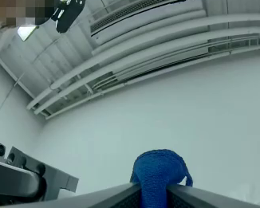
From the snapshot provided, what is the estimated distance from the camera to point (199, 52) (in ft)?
4.13

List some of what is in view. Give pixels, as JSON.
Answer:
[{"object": "cloth", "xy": [152, 203]}]

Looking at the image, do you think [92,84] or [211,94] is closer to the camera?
[211,94]

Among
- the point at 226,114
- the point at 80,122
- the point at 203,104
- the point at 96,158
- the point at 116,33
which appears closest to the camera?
the point at 226,114

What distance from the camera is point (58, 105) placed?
249.5cm

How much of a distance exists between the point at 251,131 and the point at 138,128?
888mm

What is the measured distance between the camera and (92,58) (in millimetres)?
1442

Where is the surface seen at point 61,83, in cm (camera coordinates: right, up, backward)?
(-98.4, 31.5, -170.4)

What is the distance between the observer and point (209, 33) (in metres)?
1.03

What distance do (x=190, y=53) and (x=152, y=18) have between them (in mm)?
589

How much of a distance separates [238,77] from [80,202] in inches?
55.98

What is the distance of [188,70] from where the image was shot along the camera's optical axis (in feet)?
4.34

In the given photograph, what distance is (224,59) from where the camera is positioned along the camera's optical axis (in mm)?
1184

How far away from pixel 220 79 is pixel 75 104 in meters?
2.03

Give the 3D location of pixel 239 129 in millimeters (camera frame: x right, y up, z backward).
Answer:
(727, -147, -582)

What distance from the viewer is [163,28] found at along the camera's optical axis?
1.12 m

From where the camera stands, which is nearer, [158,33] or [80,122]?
[158,33]

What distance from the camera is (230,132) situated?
1.979 feet
